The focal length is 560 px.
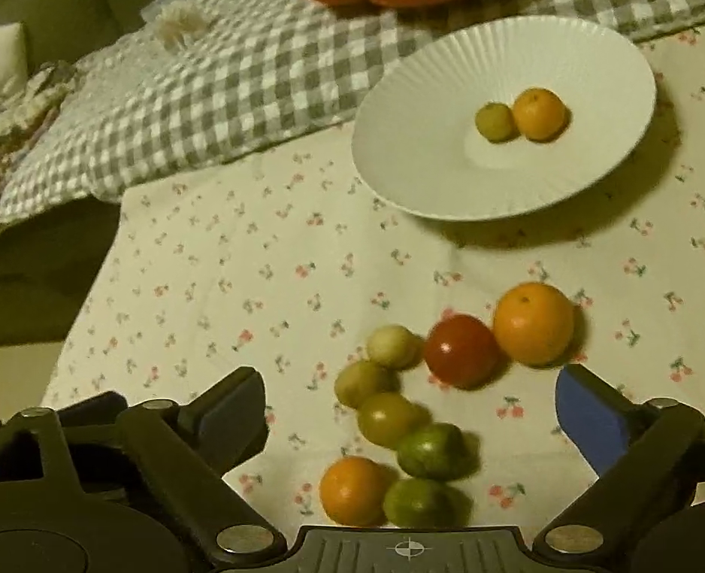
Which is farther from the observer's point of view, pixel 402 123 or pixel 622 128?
pixel 402 123

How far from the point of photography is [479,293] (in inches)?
12.18

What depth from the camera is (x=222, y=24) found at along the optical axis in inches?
25.31

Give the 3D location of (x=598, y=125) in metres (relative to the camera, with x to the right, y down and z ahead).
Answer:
(0.153, -0.100, 0.317)

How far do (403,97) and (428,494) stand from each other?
286 millimetres

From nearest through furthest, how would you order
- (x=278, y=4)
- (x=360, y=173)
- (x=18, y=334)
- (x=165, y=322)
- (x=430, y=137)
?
(x=360, y=173) → (x=430, y=137) → (x=165, y=322) → (x=278, y=4) → (x=18, y=334)

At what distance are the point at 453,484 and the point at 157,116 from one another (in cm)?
48.5

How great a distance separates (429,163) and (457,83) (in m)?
0.082

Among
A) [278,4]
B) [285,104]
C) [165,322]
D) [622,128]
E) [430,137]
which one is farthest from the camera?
[278,4]

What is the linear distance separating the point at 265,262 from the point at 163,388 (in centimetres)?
12.2

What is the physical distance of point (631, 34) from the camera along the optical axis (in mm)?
350

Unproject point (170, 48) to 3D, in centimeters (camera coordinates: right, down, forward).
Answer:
(-24.9, -30.8, 67.0)

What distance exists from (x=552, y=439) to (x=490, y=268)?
0.111 m

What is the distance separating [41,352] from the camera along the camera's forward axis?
112.7 centimetres

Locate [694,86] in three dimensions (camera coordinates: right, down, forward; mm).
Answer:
(235, -136, 319)

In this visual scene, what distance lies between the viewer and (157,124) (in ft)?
1.829

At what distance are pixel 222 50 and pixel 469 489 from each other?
0.498 metres

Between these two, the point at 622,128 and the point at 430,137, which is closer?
the point at 622,128

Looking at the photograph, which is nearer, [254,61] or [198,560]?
[198,560]

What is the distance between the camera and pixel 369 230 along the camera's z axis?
376mm

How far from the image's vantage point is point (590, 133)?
0.319m

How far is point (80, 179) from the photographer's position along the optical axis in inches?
24.92

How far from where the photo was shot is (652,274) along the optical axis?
10.27 inches
